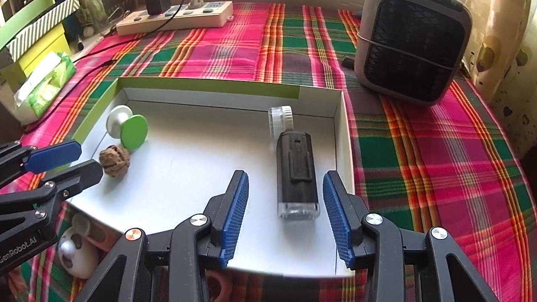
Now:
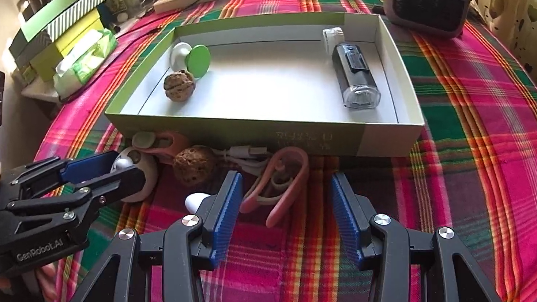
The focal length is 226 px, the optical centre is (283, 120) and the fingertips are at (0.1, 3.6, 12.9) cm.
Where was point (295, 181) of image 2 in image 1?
[216, 301]
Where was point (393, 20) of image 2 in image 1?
[363, 83]
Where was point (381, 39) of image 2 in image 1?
[339, 122]
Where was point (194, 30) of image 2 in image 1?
[139, 83]
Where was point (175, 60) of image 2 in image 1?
[111, 127]
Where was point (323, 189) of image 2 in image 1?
out of view
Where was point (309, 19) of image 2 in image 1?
[258, 89]
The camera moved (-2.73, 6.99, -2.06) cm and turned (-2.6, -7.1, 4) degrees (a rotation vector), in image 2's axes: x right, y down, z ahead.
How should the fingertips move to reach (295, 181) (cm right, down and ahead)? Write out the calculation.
In image 1: (216, 301)
Lens distortion: too large to triangulate
Estimated depth ≈ 11.9 cm
Right of the camera = (x - centre x) * depth / focal length = (295 - 283) * 11.9 / 226 = 0.6 cm
Down from the camera = (y - centre y) * depth / focal length = (181 - 120) * 11.9 / 226 = 3.2 cm
From the fingertips = (right, down, depth) - fingertips = (0.6, 3.2, 11.9) - (0.1, 3.6, 12.9) = (0.5, -0.4, -1.0) cm
Would closing now pinch that exact spot? yes
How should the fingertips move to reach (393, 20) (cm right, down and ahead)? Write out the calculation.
In image 1: (363, 83)
Lens distortion: too large to triangulate
Estimated depth ≈ 24.6 cm
Right of the camera ≈ 14.3 cm
Down from the camera ≈ -12.9 cm
From the fingertips = (right, down, depth) - fingertips = (14.3, -12.9, 24.6) - (0.1, 3.6, 12.9) = (14.2, -16.5, 11.7) cm
Would closing now pinch that exact spot? no
